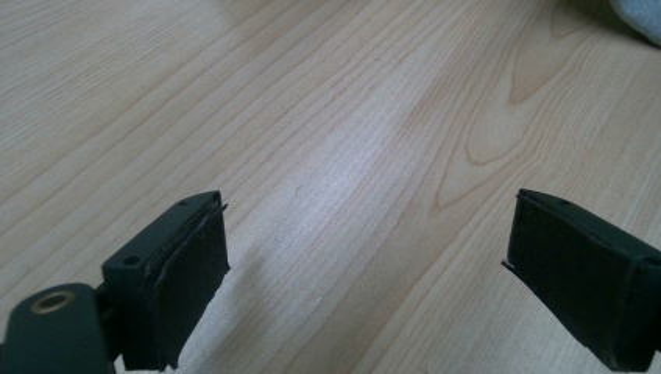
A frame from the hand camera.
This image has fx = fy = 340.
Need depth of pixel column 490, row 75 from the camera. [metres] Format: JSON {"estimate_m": 0.170}
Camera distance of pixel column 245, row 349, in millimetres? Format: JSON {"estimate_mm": 118}
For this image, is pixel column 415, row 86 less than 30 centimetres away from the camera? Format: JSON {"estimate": true}
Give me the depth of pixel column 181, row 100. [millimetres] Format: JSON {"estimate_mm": 153}
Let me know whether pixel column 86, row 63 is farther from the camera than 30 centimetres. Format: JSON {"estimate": false}
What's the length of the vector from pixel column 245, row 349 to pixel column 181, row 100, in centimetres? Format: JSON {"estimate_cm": 10.9}
